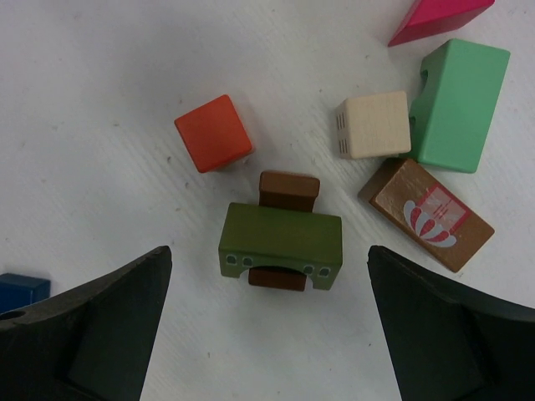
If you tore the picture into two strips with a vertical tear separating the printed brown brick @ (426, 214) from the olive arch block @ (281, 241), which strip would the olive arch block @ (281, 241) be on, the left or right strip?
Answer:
Left
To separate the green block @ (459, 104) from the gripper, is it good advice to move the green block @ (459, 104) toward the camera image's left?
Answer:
No
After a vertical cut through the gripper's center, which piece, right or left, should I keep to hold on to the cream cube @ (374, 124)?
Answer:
Right
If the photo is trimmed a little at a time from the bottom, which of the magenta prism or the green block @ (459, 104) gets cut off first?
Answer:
The green block
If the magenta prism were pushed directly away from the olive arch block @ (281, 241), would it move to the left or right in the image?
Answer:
Right
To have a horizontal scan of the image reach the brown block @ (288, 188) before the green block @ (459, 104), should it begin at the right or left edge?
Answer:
Left
